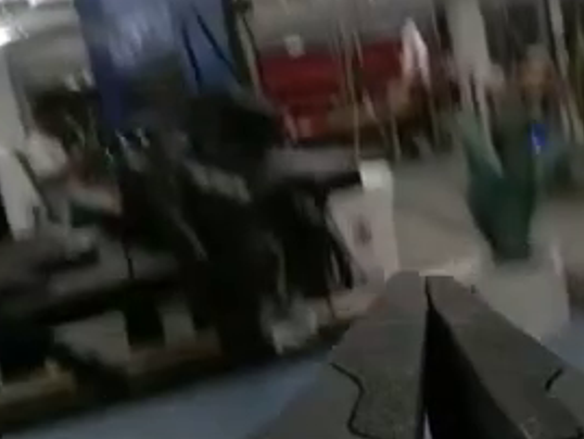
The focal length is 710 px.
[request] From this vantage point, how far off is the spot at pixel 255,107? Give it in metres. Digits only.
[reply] 0.61
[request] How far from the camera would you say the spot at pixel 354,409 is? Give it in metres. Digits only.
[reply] 0.07
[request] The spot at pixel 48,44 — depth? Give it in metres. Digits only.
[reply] 3.71
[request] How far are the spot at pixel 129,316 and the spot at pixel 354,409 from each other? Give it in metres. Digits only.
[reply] 1.25
